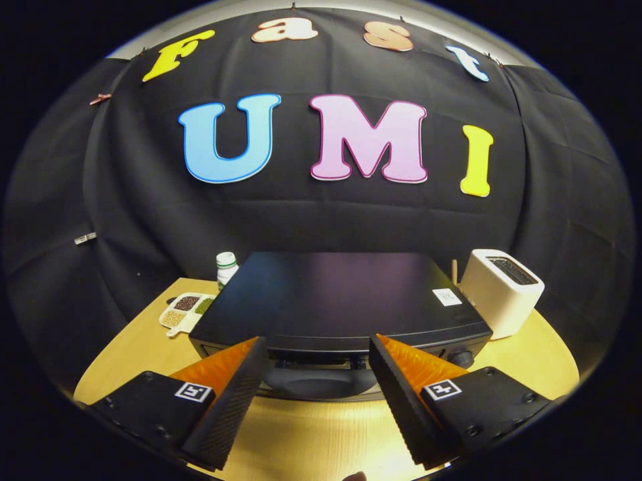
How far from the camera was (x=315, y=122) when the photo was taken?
0.553m

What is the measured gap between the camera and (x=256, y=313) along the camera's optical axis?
0.714 ft

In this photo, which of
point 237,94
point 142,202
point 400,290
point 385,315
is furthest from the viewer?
point 142,202

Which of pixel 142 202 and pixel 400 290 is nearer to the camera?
pixel 400 290

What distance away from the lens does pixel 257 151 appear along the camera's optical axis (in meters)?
0.580

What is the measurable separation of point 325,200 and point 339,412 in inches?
23.56

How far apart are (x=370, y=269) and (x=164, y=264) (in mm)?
757

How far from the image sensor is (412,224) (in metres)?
0.676

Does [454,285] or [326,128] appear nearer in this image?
[454,285]

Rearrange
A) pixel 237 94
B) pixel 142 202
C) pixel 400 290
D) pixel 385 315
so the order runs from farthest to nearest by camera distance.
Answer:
pixel 142 202
pixel 237 94
pixel 400 290
pixel 385 315

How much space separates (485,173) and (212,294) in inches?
40.13

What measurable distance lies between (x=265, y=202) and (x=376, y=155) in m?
0.371

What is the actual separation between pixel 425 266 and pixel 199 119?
0.771m

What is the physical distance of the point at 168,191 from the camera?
59.8 centimetres

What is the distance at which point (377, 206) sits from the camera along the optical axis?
0.652m

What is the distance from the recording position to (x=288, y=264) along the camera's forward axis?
1.090 feet

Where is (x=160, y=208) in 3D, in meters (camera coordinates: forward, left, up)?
(0.610, 0.558, 0.134)

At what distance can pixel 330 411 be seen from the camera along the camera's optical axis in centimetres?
22.5

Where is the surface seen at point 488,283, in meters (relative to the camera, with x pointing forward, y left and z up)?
(0.363, -0.362, -0.102)

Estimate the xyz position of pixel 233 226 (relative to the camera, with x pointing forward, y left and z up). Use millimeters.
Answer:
(661, 278, 52)

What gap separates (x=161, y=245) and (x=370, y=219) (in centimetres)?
75.5

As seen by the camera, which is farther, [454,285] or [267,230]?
[267,230]

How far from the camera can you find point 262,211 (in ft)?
2.125
